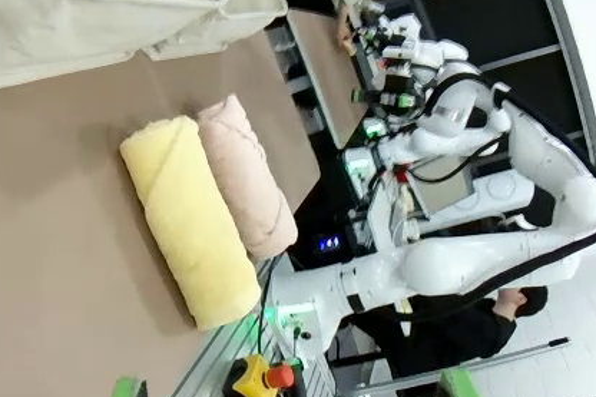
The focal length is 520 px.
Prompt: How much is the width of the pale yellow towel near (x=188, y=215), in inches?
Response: 3.1 in

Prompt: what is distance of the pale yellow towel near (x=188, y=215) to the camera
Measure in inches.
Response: 19.4 in

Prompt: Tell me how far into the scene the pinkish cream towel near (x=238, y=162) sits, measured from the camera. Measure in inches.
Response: 25.2 in

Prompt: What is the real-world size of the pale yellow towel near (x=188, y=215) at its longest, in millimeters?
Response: 210 mm

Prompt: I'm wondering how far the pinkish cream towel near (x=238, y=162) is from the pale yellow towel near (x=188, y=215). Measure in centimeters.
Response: 16.8 cm

